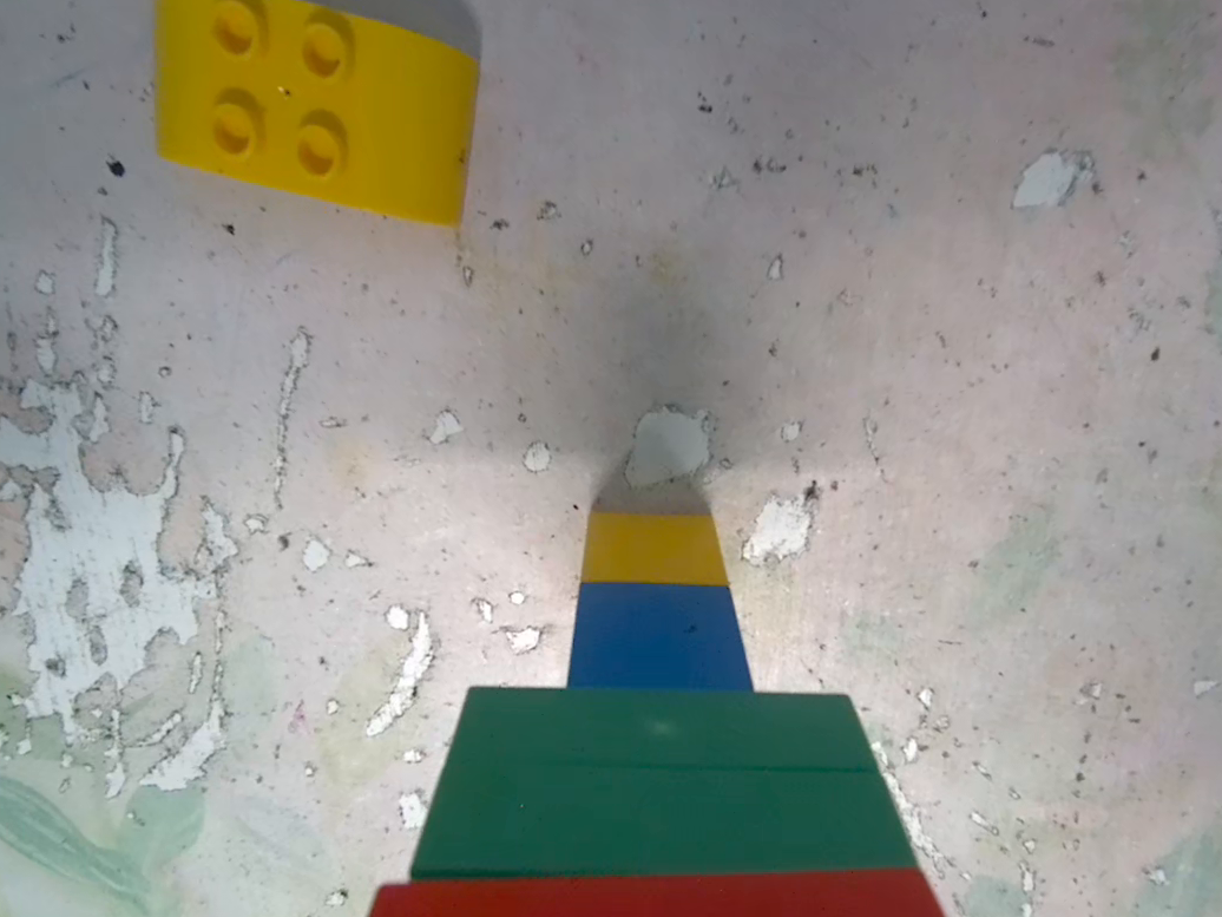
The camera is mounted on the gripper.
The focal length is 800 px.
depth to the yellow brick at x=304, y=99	15.5 cm.
